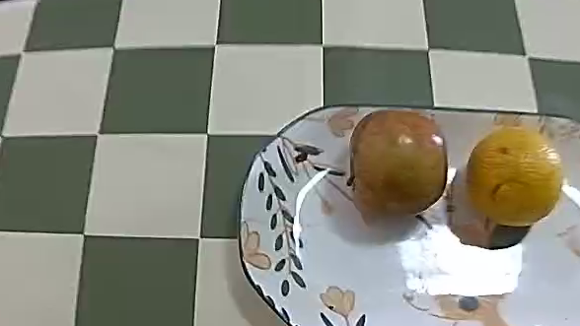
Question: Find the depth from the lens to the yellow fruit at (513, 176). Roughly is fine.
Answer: 0.33 m

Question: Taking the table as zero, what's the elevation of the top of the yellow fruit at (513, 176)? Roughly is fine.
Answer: 0.07 m

